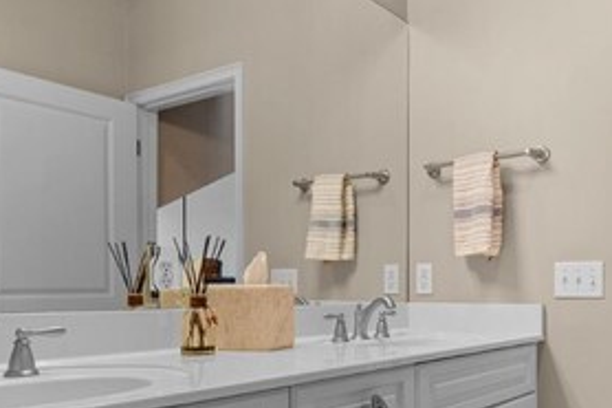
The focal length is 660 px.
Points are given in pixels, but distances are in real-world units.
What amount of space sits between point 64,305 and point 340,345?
26.7 inches

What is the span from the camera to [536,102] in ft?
6.58

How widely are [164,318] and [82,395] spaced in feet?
1.44

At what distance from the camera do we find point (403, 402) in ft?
4.48

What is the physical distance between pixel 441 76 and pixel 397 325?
0.87m

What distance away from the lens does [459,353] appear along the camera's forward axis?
152cm

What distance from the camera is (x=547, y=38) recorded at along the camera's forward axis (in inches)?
78.9

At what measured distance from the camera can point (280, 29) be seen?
6.92 feet

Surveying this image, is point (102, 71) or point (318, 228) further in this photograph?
point (318, 228)

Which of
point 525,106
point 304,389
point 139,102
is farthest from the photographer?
point 525,106

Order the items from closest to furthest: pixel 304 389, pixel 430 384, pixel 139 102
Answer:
1. pixel 304 389
2. pixel 430 384
3. pixel 139 102

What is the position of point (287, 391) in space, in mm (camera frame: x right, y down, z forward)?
(-29, 323, 1117)

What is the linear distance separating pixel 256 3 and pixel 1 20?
0.74 meters

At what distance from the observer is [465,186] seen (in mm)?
2058

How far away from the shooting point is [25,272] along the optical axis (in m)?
1.47

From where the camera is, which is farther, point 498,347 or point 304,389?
point 498,347

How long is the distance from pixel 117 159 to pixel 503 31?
4.09 feet

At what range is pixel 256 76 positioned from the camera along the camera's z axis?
2023mm

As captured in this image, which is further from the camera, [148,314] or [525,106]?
[525,106]

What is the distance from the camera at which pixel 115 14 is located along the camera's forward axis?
1654 mm

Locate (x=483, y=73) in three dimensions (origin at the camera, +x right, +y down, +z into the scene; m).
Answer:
(0.59, -0.42, 2.15)

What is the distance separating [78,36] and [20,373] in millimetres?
741

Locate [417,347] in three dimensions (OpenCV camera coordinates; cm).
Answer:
(29, 37, 164)
